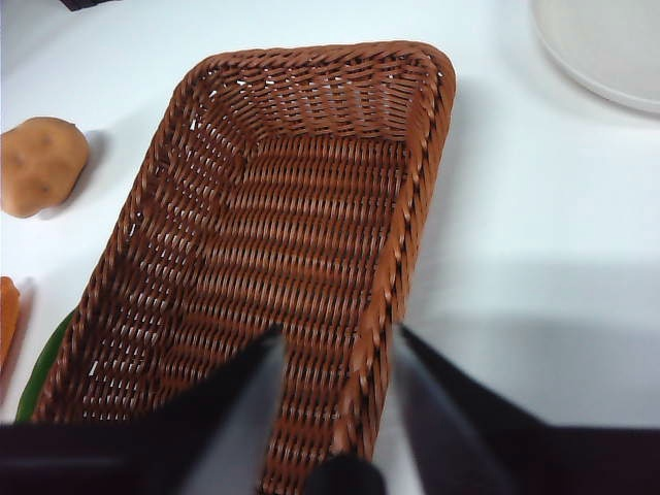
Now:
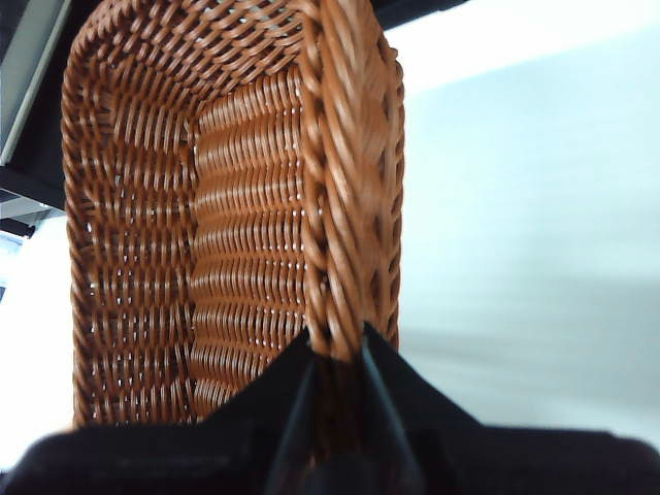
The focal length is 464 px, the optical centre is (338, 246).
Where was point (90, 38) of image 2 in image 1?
moved
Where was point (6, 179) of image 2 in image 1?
out of view
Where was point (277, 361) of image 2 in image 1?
on the gripper
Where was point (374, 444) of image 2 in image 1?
on the gripper
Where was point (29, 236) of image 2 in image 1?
out of view
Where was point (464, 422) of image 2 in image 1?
on the gripper
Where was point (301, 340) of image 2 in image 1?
on the gripper
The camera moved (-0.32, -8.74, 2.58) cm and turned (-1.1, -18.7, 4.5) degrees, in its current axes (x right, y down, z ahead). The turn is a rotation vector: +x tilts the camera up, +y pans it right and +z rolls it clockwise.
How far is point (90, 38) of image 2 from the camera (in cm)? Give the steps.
In image 1: it moved, so can't triangulate
Depth ≈ 21.8 cm
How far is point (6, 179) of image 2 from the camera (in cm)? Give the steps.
In image 1: out of view, so can't triangulate
Depth ≈ 49.6 cm
